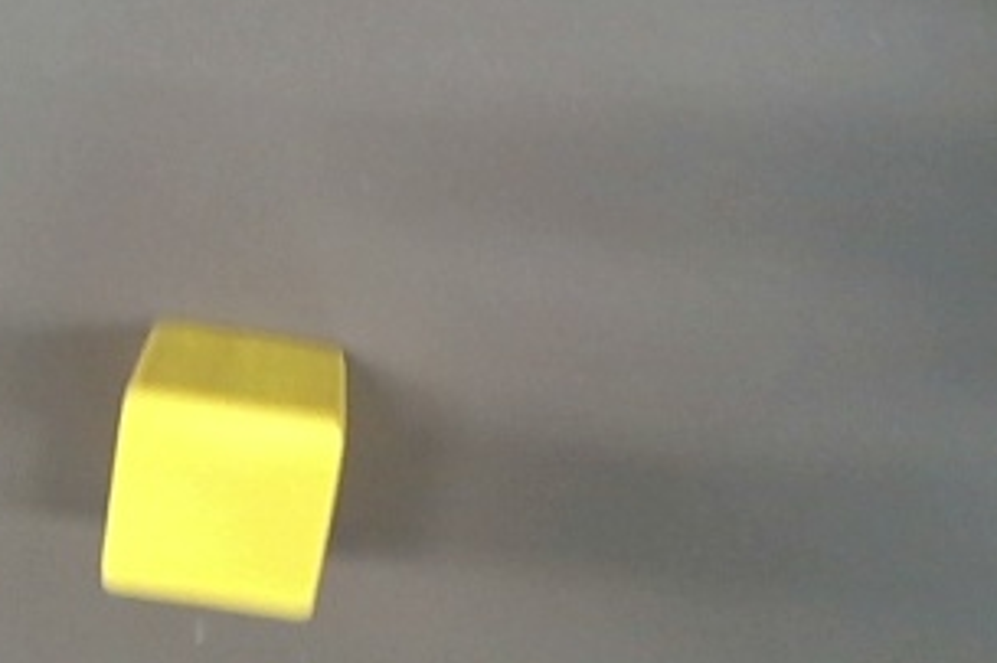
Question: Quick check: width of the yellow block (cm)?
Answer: 5 cm.

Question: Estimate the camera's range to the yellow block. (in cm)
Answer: 28 cm.

